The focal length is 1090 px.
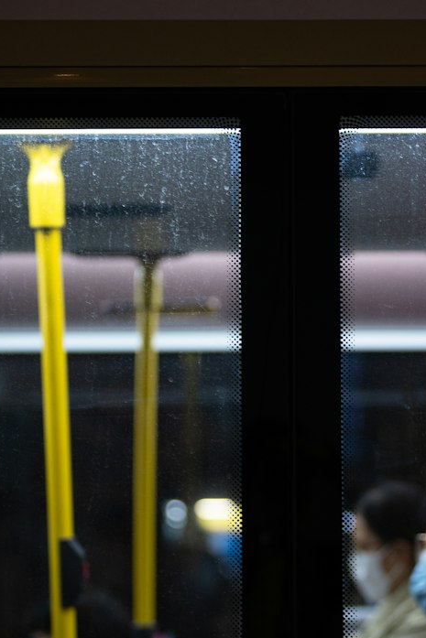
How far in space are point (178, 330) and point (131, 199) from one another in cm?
23

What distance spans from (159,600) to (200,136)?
0.77 meters

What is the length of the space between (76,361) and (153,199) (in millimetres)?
305

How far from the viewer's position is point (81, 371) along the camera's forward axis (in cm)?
186

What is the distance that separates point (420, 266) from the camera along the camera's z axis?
1.83 meters

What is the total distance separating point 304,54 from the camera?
5.72 feet

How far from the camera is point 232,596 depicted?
1715 mm

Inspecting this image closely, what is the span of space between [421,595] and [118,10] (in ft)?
5.35

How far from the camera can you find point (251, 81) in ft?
5.73

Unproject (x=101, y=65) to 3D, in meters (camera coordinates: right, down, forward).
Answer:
(-0.17, -0.40, 1.76)

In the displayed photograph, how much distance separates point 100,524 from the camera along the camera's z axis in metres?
1.88

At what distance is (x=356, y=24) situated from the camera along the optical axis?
1744 mm

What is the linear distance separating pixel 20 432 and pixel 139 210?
422mm

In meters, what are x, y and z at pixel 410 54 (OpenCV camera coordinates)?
(0.31, -0.42, 1.73)

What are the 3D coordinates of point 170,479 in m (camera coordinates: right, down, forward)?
(-0.07, 0.27, 1.81)

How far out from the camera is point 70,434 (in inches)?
72.7

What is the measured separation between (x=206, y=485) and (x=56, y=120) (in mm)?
637

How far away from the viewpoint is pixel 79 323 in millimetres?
1877
